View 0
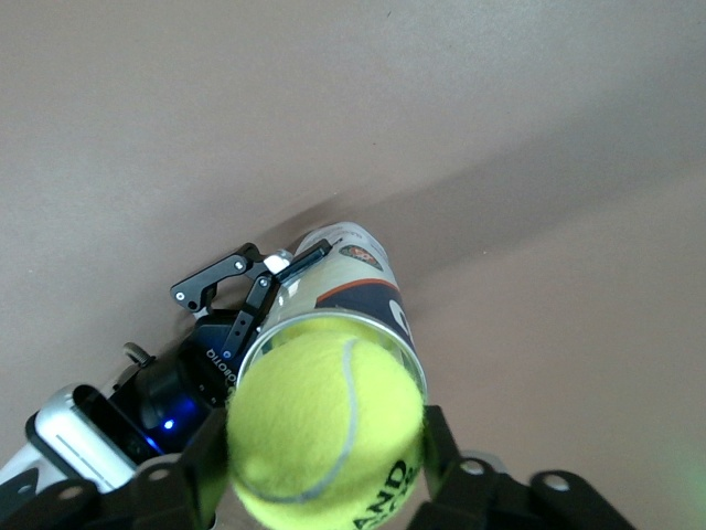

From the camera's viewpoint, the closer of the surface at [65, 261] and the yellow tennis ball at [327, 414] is the yellow tennis ball at [327, 414].
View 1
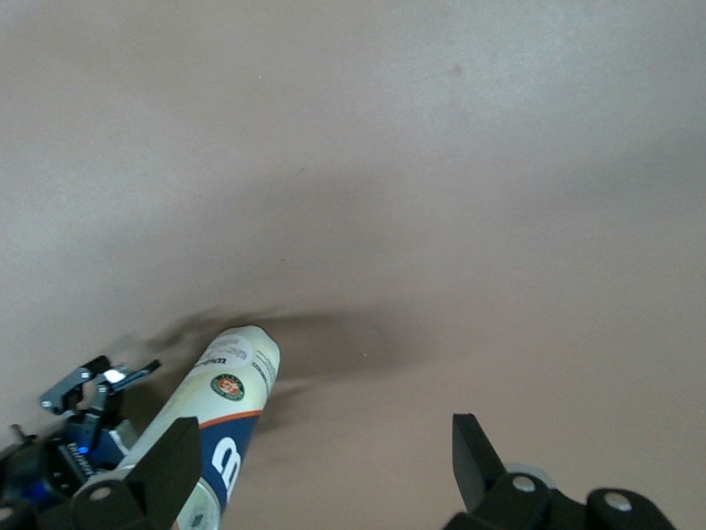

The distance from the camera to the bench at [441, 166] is 0.40 meters.
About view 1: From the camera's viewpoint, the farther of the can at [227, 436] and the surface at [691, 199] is the surface at [691, 199].
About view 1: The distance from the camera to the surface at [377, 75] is 0.38 meters.
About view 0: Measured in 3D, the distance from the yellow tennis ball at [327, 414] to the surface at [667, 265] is 0.38 meters.
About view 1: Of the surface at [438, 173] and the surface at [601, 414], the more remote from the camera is the surface at [601, 414].
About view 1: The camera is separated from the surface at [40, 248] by 0.43 meters.
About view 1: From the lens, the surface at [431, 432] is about 0.48 meters away.
